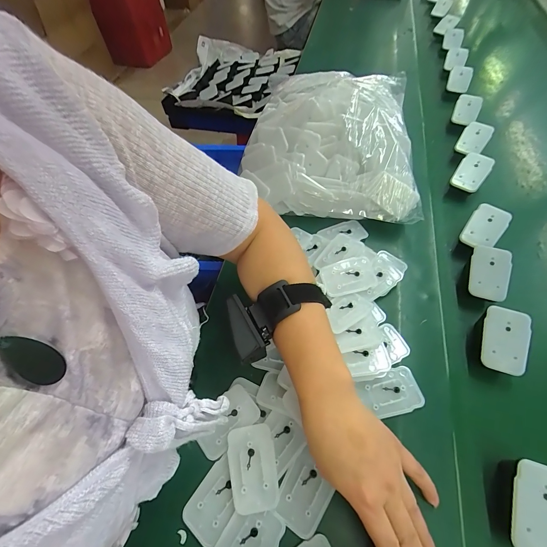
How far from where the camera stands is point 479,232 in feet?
1.277

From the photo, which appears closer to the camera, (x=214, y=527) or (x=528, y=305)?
(x=214, y=527)

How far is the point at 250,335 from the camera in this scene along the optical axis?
0.281 metres

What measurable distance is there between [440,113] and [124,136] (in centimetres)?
65.7

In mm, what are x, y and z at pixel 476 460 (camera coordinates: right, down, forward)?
(196, 181, 276)

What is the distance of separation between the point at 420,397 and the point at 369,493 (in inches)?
4.95

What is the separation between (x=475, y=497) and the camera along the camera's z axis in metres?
0.266

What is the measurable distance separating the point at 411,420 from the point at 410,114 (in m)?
0.587

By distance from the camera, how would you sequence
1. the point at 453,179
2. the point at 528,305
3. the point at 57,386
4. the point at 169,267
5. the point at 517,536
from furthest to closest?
1. the point at 453,179
2. the point at 528,305
3. the point at 517,536
4. the point at 169,267
5. the point at 57,386

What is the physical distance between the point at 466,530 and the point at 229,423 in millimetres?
237

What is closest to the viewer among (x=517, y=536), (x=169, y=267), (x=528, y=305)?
(x=169, y=267)

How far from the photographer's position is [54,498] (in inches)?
5.79

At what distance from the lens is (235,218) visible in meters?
0.270

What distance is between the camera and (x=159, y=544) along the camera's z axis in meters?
0.259

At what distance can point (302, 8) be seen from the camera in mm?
1034

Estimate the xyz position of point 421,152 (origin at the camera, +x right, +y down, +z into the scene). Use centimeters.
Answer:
(30.7, -25.1, 59.4)

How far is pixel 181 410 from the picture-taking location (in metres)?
0.190

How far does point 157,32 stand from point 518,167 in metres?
2.145

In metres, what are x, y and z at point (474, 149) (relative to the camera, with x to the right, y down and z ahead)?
(0.328, -0.202, 0.468)

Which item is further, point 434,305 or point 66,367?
point 434,305

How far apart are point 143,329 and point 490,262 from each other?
1.285 ft

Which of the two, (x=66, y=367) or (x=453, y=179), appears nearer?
(x=66, y=367)

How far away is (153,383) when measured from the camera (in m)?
0.183
